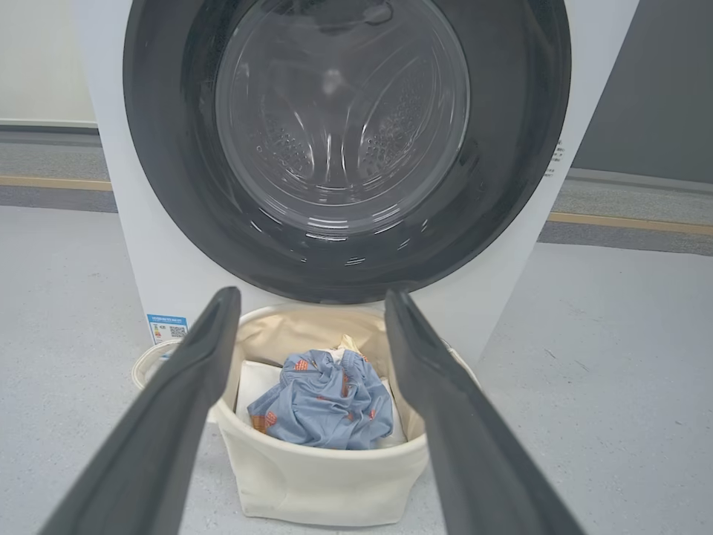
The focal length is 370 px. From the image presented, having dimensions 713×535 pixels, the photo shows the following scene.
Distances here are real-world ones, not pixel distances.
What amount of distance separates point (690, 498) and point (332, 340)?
0.65m

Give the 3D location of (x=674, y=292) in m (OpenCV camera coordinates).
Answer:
(0.926, 0.072, 1.106)

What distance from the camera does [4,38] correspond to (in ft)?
3.57

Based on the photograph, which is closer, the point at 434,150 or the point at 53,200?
the point at 434,150

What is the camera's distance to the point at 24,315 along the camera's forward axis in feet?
2.54

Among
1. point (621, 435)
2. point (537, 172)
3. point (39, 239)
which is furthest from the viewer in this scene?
point (39, 239)

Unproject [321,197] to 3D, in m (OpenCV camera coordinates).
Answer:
(-0.050, -0.099, 0.513)

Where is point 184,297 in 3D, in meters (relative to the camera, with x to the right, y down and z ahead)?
(-0.283, 0.051, 0.581)

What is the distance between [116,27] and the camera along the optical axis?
14.37 inches

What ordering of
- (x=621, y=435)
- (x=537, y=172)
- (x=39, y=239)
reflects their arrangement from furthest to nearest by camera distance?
1. (x=39, y=239)
2. (x=621, y=435)
3. (x=537, y=172)

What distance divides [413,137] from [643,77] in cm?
136.3

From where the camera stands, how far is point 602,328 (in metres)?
0.94

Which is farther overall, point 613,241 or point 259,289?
point 613,241

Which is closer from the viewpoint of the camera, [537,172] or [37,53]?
[537,172]

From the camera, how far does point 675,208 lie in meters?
1.32

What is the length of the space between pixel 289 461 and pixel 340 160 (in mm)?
374

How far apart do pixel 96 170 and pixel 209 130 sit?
1.08 metres

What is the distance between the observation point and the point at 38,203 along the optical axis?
1210 millimetres

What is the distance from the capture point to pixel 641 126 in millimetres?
1419

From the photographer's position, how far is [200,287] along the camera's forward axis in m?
0.57

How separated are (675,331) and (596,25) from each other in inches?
35.56

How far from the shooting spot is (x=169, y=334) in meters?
0.64

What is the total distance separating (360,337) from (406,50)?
0.42m
